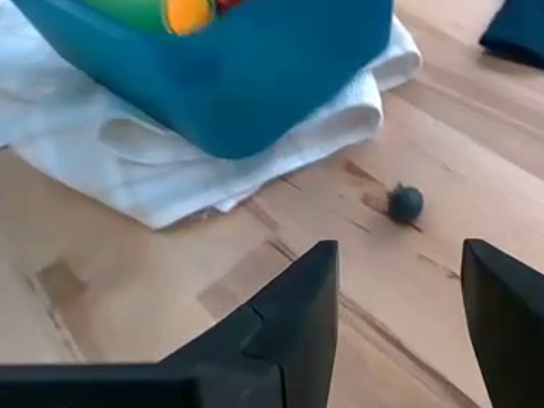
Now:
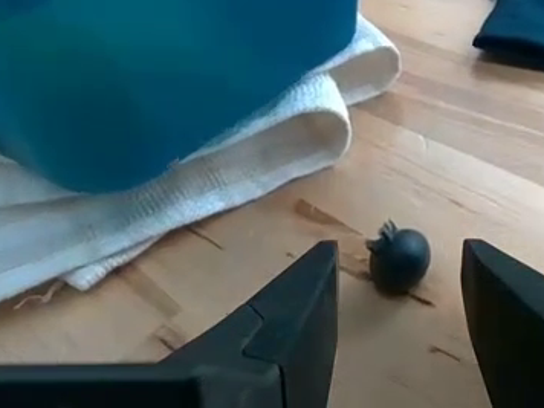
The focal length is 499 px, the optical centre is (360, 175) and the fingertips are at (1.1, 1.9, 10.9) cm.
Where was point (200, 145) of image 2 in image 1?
[288, 128]
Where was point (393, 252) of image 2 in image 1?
[401, 201]
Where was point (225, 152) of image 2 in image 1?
[303, 129]
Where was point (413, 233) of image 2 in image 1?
[414, 191]
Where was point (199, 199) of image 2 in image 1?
[287, 159]
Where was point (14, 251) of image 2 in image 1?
[186, 189]
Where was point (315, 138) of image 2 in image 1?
[359, 120]
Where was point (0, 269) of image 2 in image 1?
[179, 199]
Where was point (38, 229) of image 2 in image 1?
[197, 175]
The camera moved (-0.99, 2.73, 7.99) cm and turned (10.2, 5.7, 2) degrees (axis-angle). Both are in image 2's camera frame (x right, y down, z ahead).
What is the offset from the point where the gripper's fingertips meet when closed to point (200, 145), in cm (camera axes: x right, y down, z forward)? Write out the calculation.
In image 1: (288, 128)
Lens distortion: small
With the camera's turn undone = (288, 128) rotated by (-10.2, -5.7, -2) degrees = (236, 221)
Disparity in y = 221 - 145 = 76 px
Pixels from centre = 221 - 175 = 46 px
Depth = (focal length * move down - pixels from centre * move ahead) / disparity = (499 * 2.73 - 46 * 7.99) / 76 = (1362.27 - 367.54) / 76 = 994.73 / 76 = 13.1 cm
Right of the camera = (x - centre x) * depth / focal length = (200 - 360) * 13.1 / 499 = -4.2 cm
Down from the camera = (y - centre y) * depth / focal length = (145 - 175) * 13.1 / 499 = -0.8 cm
From the fingertips = (right, down, depth) - fingertips = (-4.2, -0.8, 13.1) - (1.1, 1.9, 10.9) = (-5.3, -2.7, 2.2) cm
Between the fingers? no
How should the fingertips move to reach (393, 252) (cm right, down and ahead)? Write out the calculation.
In image 1: (401, 201)
Lens distortion: small
With the camera's turn undone = (401, 201) rotated by (-10.2, -5.7, -2) degrees = (354, 291)
Disparity in x = 354 - 393 = -39 px
Pixels from centre = 354 - 360 = -6 px
Depth = (focal length * move right - pixels from centre * move ahead) / disparity = (499 * (-0.99) - (-6) * 7.99) / (-39) = (-494.01 - (-47.94)) / (-39) = -446.07 / (-39) = 11.4 cm
Right of the camera = (x - centre x) * depth / focal length = (393 - 360) * 11.4 / 499 = 0.8 cm
Down from the camera = (y - centre y) * depth / focal length = (252 - 175) * 11.4 / 499 = 1.8 cm
From the fingertips = (right, down, depth) - fingertips = (0.8, 1.8, 11.4) - (1.1, 1.9, 10.9) = (-0.3, -0.1, 0.5) cm
Between the fingers? yes
